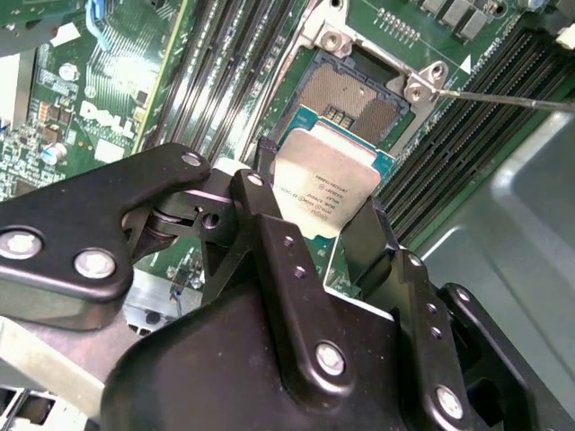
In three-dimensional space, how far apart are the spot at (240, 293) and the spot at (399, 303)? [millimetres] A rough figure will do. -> 48
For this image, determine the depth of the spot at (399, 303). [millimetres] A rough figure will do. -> 98
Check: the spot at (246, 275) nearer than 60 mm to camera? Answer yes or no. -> no
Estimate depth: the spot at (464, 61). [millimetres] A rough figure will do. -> 161
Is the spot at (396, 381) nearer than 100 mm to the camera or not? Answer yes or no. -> yes
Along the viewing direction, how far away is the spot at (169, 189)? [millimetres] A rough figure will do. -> 93
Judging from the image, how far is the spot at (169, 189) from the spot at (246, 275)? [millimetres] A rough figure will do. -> 30
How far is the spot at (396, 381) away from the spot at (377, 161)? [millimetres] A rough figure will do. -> 95
